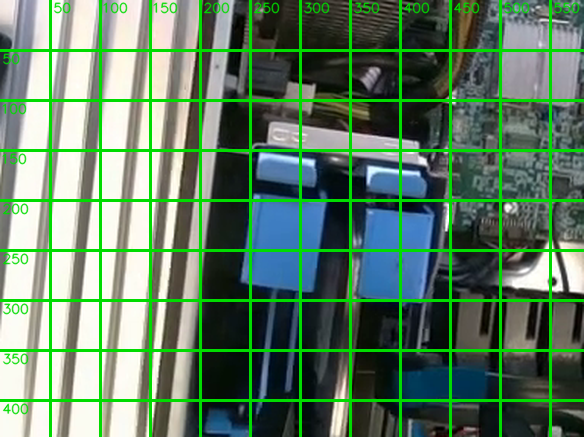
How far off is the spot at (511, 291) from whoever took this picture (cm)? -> 25.7
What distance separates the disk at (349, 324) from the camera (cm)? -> 18.1
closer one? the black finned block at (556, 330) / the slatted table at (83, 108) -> black finned block
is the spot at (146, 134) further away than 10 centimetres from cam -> yes
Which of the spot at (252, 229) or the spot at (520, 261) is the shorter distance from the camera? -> spot at (252, 229)
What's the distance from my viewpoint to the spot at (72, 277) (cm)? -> 33.0
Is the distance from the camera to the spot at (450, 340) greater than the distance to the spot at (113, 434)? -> no
